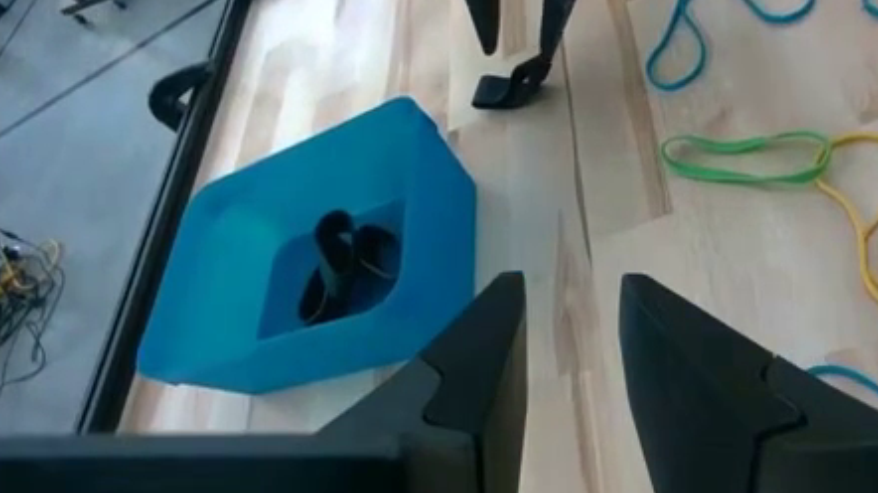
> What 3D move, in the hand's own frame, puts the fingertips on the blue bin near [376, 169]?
0.095 metres to the left, 0.066 metres down, 0.269 metres forward
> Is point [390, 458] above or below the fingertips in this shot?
below
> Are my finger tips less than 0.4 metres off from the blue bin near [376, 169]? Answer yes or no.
yes
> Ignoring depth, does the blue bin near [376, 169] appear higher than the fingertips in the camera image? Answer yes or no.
yes
